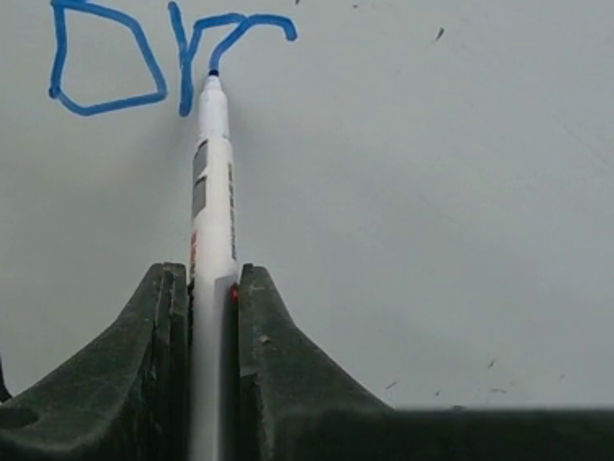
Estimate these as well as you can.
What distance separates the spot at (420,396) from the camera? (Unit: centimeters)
~28.6 cm.
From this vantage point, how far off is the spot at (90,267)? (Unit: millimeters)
~240 mm.
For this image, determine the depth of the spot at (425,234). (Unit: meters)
~0.238 m.
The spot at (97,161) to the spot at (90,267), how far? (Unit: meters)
~0.044 m.
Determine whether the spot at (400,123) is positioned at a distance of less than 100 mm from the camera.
No.
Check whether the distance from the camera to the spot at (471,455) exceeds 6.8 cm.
No.
